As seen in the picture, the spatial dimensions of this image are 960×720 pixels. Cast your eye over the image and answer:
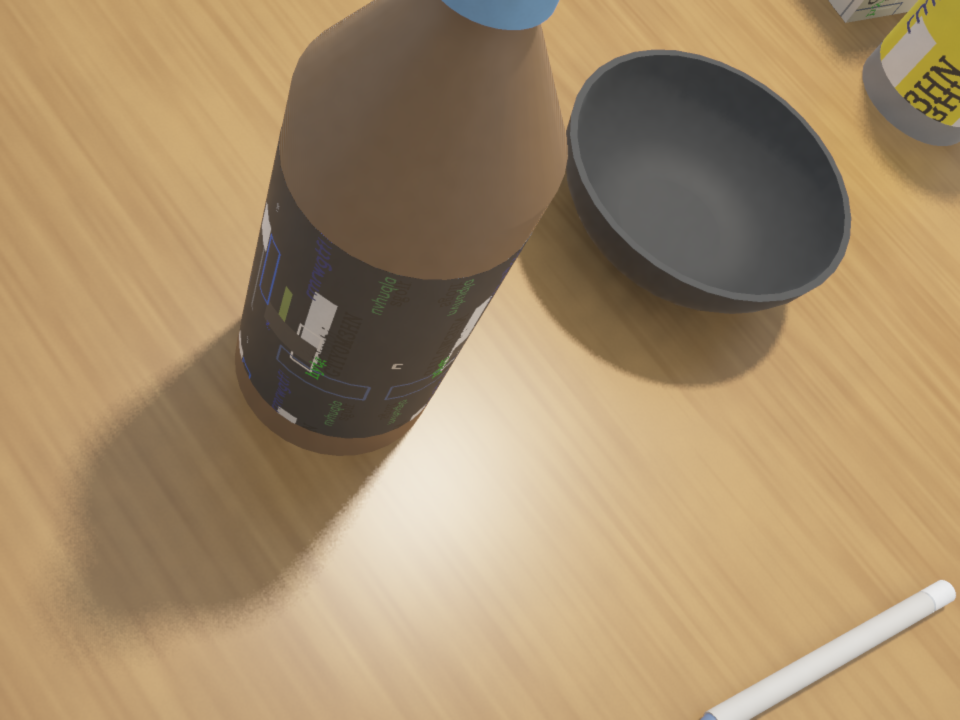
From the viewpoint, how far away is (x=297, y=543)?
31.6cm

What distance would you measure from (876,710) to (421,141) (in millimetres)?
267

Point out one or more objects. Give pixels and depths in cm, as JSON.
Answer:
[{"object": "bowl", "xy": [704, 183], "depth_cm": 44.4}]

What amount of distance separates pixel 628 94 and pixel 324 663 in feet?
0.86

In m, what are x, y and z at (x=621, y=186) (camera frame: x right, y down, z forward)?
(0.061, -0.075, 0.428)

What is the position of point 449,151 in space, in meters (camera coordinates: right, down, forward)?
(-0.007, -0.045, 0.216)

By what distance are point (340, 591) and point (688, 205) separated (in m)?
0.23

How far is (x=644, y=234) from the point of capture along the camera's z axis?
1.376ft

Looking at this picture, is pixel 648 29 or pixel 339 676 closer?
pixel 339 676

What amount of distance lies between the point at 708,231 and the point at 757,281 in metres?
0.03

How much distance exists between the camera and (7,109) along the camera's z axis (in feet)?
1.18

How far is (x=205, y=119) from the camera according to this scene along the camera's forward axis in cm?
38.3

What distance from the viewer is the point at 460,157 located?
21.7 cm

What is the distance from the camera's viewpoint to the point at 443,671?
1.022 ft

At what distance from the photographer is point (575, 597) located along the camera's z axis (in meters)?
0.34

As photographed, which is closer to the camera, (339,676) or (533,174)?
(533,174)

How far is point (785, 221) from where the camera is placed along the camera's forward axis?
0.43 m

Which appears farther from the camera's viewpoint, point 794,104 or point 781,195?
point 794,104
